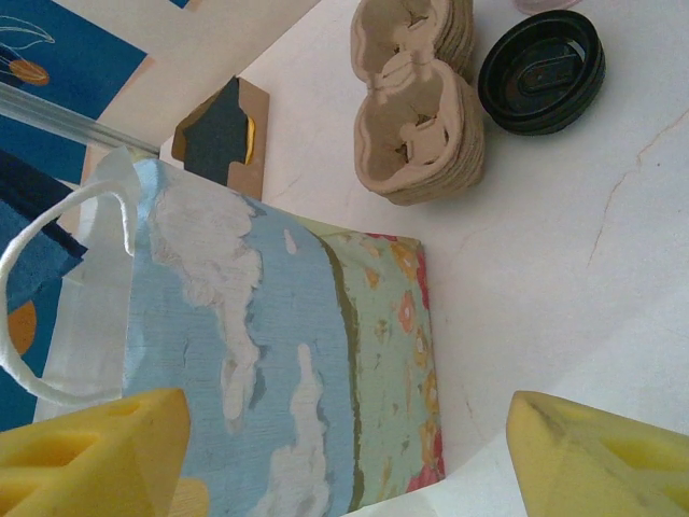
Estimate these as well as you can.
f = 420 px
<question>Which of the loose black lid at x=540, y=70 and the open paper bag at x=269, y=355 is at the greater distance from the camera?
Options: the loose black lid | the open paper bag</question>
<answer>the loose black lid</answer>
<question>Distance of the surface at x=210, y=444 relative to the loose black lid at x=540, y=70?
Options: 0.35 metres | 0.66 metres</question>
<answer>0.35 metres</answer>
<question>From the open paper bag at x=269, y=355, how far is the surface at x=508, y=207?
Options: 1.14 metres | 0.25 metres | 0.68 metres | 0.41 metres</question>
<answer>0.25 metres</answer>
